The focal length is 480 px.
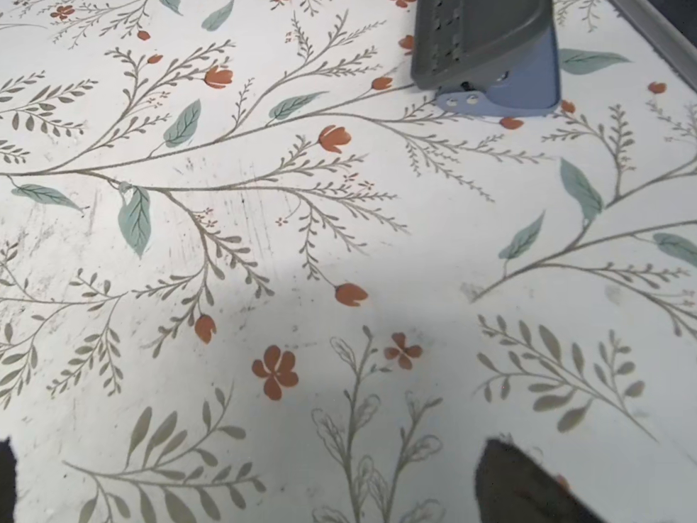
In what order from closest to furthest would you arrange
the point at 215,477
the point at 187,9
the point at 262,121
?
the point at 215,477 → the point at 262,121 → the point at 187,9

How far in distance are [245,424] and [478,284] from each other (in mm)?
102

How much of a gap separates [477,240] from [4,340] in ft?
0.642

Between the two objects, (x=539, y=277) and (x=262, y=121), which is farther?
(x=262, y=121)

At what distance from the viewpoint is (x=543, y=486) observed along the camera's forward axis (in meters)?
0.095

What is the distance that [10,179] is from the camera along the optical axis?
0.207m

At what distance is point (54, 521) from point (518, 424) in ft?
0.509

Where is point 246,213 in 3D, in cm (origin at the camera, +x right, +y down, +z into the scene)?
(-4.6, -2.0, 20.8)

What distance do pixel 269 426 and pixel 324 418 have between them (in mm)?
19

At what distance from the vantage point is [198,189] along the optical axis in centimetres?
21.2

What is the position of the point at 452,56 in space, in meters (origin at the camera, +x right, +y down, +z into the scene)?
(0.047, -0.090, 0.227)

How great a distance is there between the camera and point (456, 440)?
17.5 centimetres

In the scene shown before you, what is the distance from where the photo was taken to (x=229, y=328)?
0.183 metres

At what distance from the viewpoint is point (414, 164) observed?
227mm

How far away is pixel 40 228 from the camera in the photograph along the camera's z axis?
0.196 metres

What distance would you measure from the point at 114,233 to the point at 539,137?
0.200 metres

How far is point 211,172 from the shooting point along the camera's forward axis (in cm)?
21.7

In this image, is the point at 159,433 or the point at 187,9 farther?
the point at 187,9

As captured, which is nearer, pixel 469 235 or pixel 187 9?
pixel 469 235

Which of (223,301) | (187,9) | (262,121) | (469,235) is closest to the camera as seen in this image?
(223,301)

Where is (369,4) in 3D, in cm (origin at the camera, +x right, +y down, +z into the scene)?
(1.2, -14.6, 28.3)

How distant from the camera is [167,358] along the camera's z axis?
0.578 ft

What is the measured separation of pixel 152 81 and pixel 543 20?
7.55 inches
